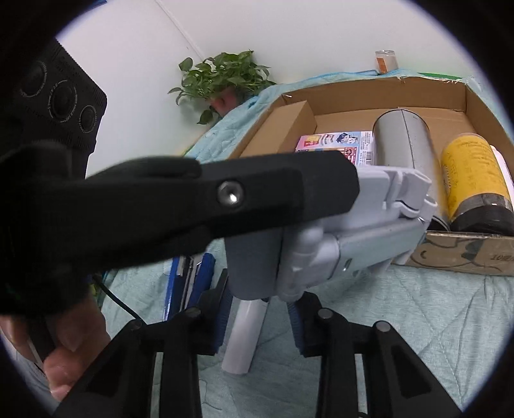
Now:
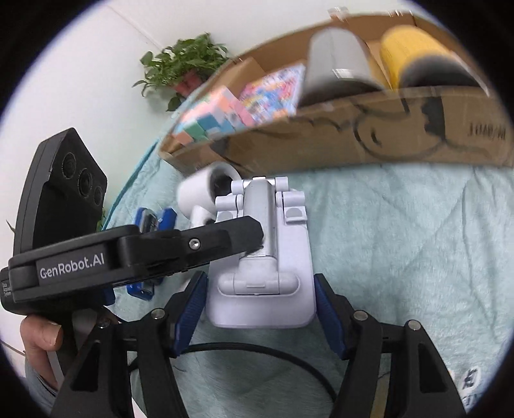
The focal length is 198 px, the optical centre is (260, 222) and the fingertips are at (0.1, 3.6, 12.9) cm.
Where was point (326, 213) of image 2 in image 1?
[368, 305]
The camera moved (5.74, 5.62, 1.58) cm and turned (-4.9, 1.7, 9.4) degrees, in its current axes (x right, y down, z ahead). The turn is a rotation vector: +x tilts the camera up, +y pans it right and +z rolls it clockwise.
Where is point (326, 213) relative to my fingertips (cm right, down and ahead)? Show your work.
Same point in image 1: (368, 305)
Lens distortion: too large to triangulate
Depth by eye ≈ 15.2 cm
Right of the camera ≈ 5.3 cm
Down from the camera ≈ -0.7 cm
Offset = (right, down, depth) - fingertips = (5.3, -0.7, 15.2) - (0.1, 3.6, 12.9) = (5.2, -4.3, 2.3) cm
Is that point where the fingertips would close? no
